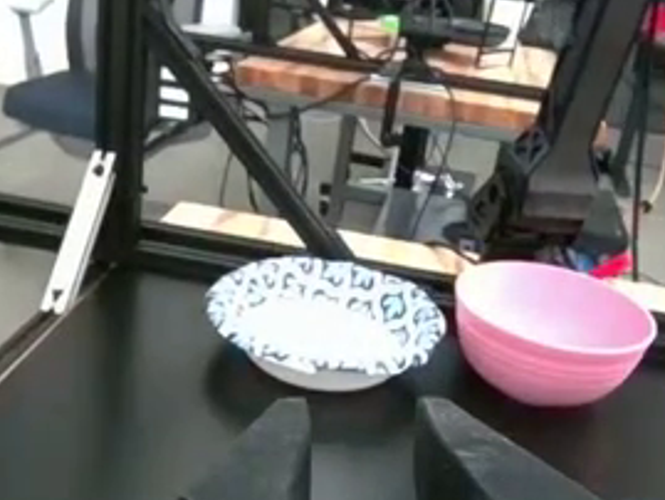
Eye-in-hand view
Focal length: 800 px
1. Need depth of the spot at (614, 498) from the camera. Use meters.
0.519
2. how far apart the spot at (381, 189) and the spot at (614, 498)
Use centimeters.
259.2
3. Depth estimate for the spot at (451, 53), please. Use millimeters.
1967
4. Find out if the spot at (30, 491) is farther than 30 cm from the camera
Yes
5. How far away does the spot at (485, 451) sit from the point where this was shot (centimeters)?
8.7
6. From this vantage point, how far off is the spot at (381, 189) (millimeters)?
3082
